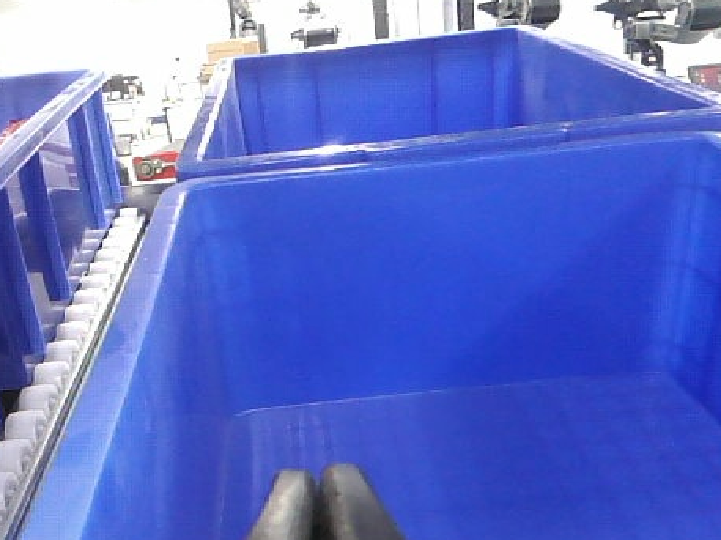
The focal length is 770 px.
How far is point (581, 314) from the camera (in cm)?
50.4
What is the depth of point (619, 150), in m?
0.454
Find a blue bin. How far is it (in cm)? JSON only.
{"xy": [513, 87], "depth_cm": 90.1}
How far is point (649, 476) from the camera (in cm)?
43.5
